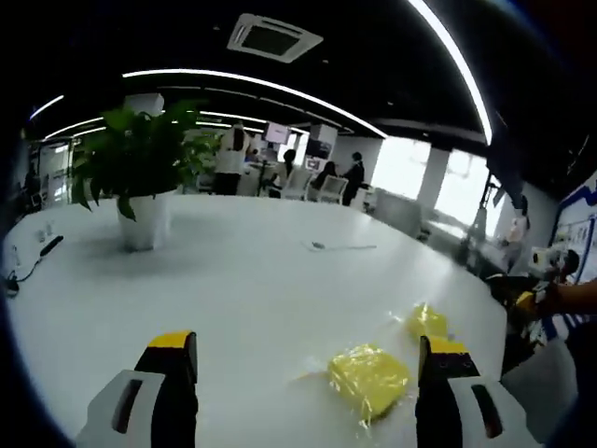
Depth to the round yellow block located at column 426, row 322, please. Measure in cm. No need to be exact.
28cm.
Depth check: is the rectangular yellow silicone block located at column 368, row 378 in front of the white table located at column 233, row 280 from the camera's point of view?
Yep.
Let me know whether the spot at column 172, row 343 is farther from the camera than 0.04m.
Yep.
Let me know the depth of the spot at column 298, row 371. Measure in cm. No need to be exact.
21cm.
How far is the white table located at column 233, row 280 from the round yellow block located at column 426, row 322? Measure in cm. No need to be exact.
35cm.
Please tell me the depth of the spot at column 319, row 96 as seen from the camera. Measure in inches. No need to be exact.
136in.
